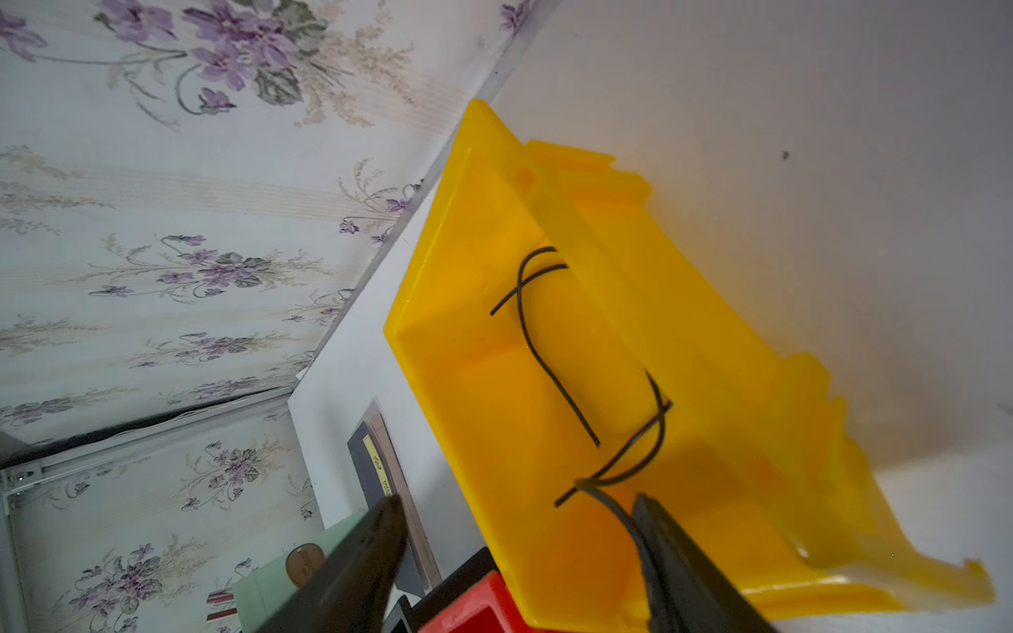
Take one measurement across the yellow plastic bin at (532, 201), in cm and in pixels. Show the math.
Physical span ≈ 13.0 cm
Edges: (488, 545), (754, 334)
Apparent span = √((754 - 488)² + (545 - 334)²) = 340 px
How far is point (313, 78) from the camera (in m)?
0.199
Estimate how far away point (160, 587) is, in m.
0.599
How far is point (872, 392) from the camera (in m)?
0.115
